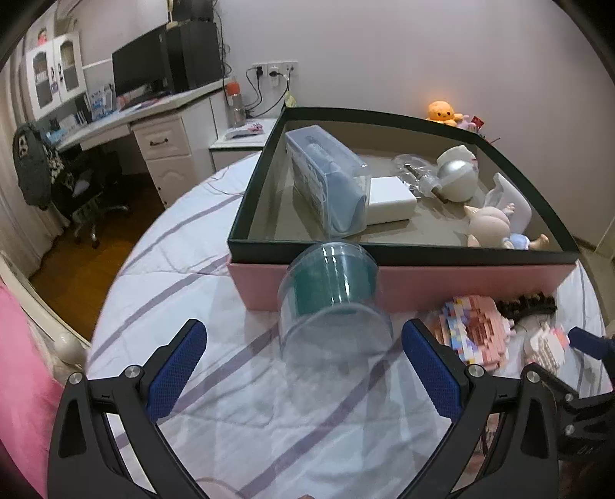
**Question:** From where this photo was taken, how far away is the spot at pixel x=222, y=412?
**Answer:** 97 millimetres.

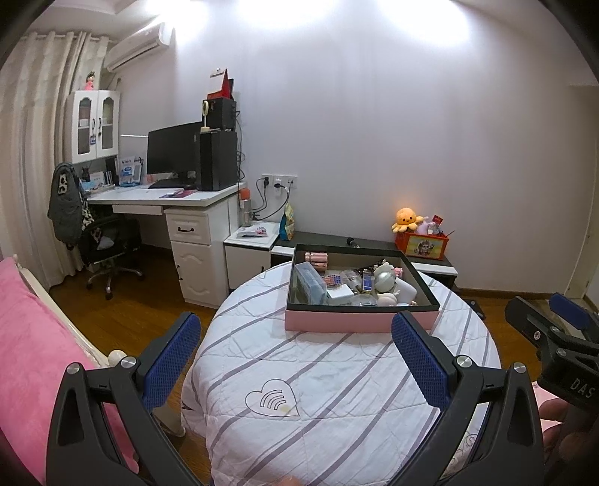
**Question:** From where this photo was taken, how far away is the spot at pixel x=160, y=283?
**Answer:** 1593 millimetres.

